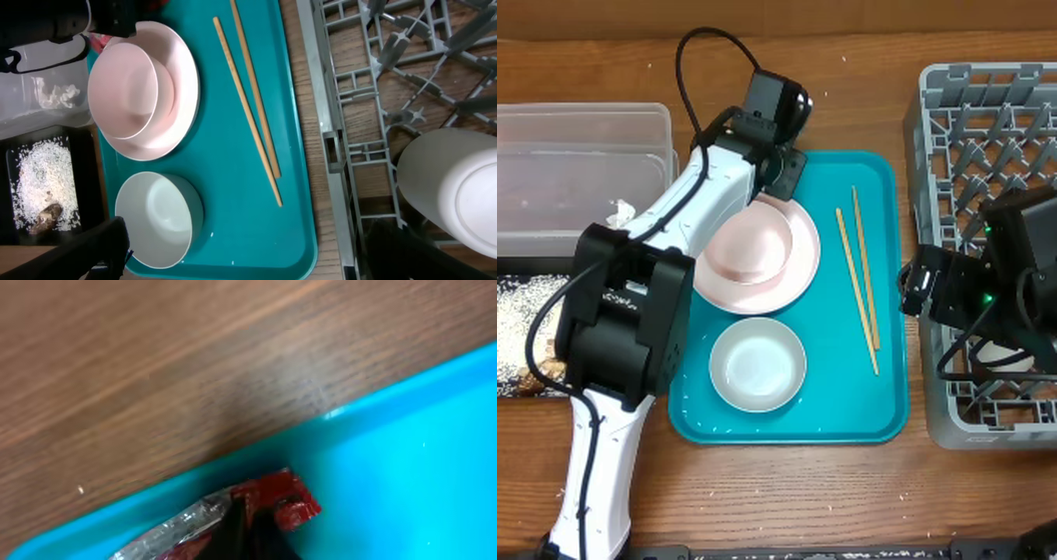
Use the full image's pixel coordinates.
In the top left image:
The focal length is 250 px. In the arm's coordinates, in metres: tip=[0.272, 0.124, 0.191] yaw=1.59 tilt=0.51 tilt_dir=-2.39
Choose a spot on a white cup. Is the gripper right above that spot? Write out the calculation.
White cup: pixel (454, 198)
Where the gripper would land: (309, 162)
Offset right in the picture: about 0.088 m
Offset up in the picture: about 0.003 m
Picture right, in the arm's axes = (cos(yaw), sin(yaw)) = (cos(1.59), sin(1.59)) = (-0.019, 1.000)
Picture up, in the arm's axes = (-sin(yaw), cos(yaw)) = (-1.000, -0.019)
Move = offset right * picture right + offset up * picture up = 0.088 * (-0.019, 1.000) + 0.003 * (-1.000, -0.019) = (-0.005, 0.088) m
New position = tip + move = (0.272, 0.124) + (-0.005, 0.088) = (0.267, 0.212) m
Distance to move = sqrt((-0.005)^2 + 0.088^2) = 0.088 m
Lined up (within 0.02 m)? 0.088 >= 0.02, so no
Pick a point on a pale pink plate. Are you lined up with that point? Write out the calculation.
Pale pink plate: pixel (184, 87)
Where the gripper would land: (309, 162)
Offset right in the picture: about -0.154 m
Offset up in the picture: about 0.087 m
Picture right, in the arm's axes = (cos(yaw), sin(yaw)) = (cos(1.59), sin(1.59)) = (-0.019, 1.000)
Picture up, in the arm's axes = (-sin(yaw), cos(yaw)) = (-1.000, -0.019)
Move = offset right * picture right + offset up * picture up = -0.154 * (-0.019, 1.000) + 0.087 * (-1.000, -0.019) = (-0.084, -0.156) m
New position = tip + move = (0.272, 0.124) + (-0.084, -0.156) = (0.188, -0.032) m
Distance to move = sqrt((-0.084)^2 + (-0.156)^2) = 0.177 m
Lined up (within 0.02 m)? 0.177 >= 0.02, so no
